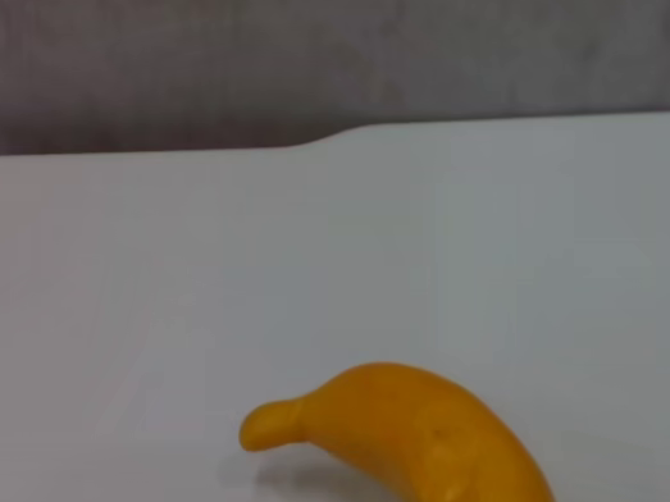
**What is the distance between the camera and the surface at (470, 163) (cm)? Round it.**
45 cm

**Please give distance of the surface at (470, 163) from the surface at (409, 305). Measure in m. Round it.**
0.12 m

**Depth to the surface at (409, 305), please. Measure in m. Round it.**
0.36 m

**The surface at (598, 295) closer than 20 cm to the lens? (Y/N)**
N

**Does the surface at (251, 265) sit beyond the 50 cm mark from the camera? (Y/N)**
N

